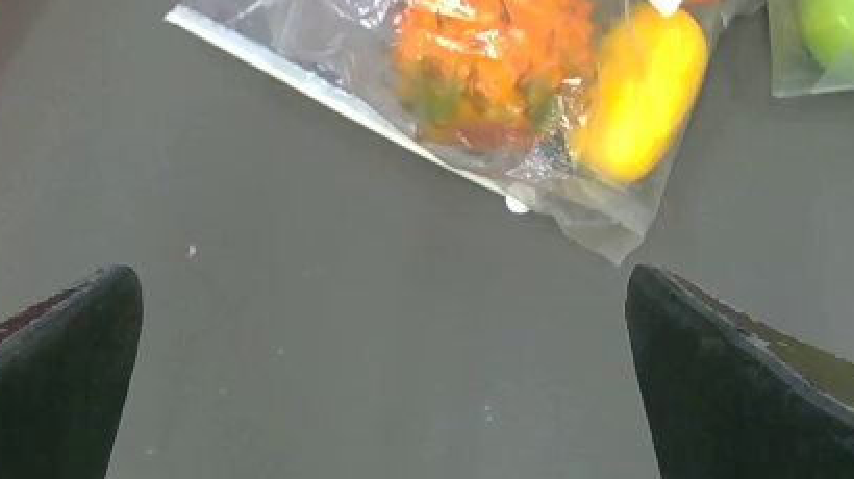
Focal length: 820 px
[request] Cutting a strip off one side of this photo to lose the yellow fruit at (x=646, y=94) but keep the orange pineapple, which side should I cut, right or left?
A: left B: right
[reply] B
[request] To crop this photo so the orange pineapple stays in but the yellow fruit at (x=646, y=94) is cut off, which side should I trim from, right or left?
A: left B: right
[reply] B
